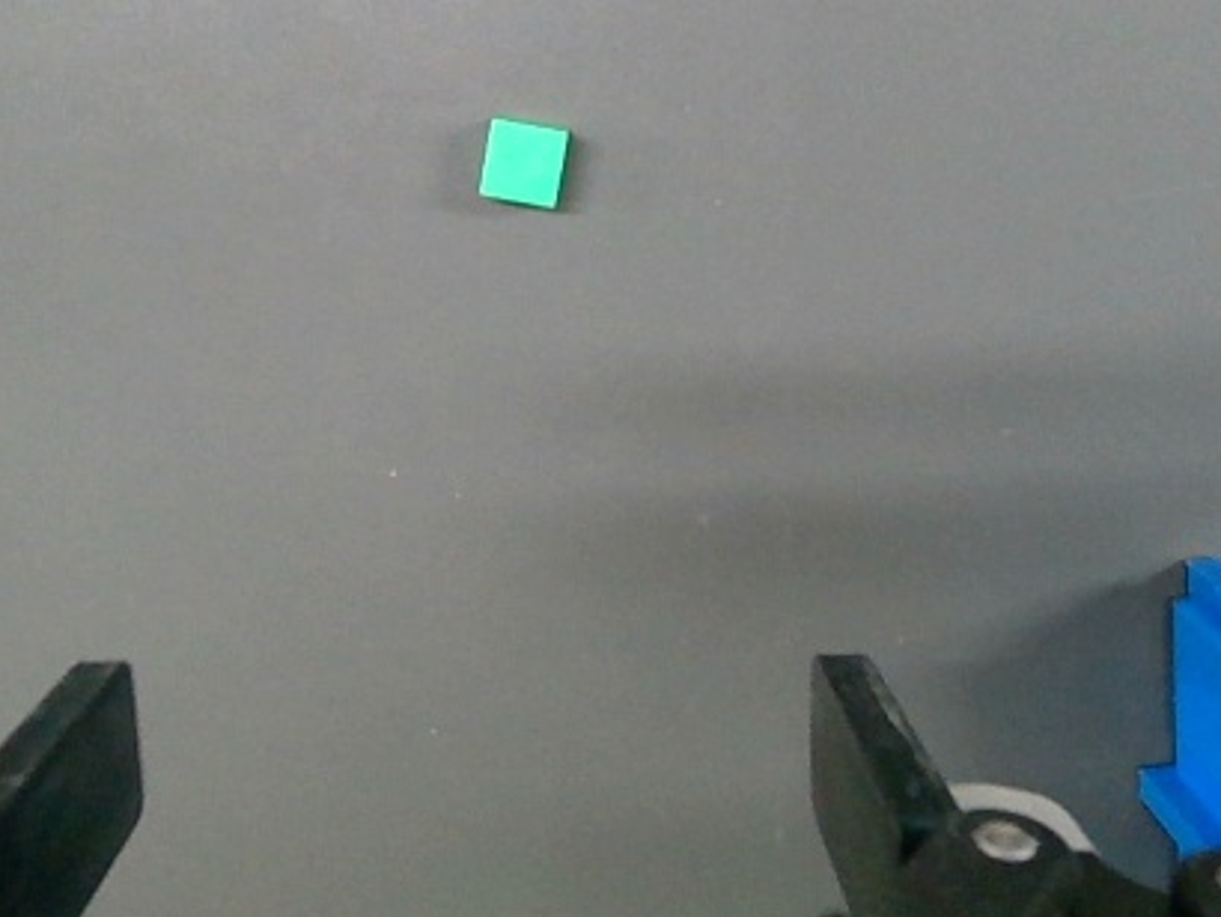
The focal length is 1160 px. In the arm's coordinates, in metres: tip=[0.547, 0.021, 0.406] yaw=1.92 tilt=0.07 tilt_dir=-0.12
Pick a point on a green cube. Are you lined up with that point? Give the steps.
Green cube: pixel (525, 159)
Going straight down, the gripper lands at: (557, 301)
Error right in the picture ≈ -0.013 m
Error up in the picture ≈ 0.070 m
Picture right, in the arm's axes = (cos(yaw), sin(yaw)) = (cos(1.92), sin(1.92)) = (-0.342, 0.940)
Picture up, in the arm's axes = (-sin(yaw), cos(yaw)) = (-0.940, -0.342)
Move = error right * picture right + error up * picture up = -0.013 * (-0.342, 0.940) + 0.070 * (-0.940, -0.342) = (-0.061, -0.036) m
Goal = tip + move = (0.547, 0.021) + (-0.061, -0.036) = (0.486, -0.015) m
Length of the move = sqrt((-0.061)^2 + (-0.036)^2) = 0.071 m
Lined up (within 0.02 m)? 0.071 >= 0.02, so no
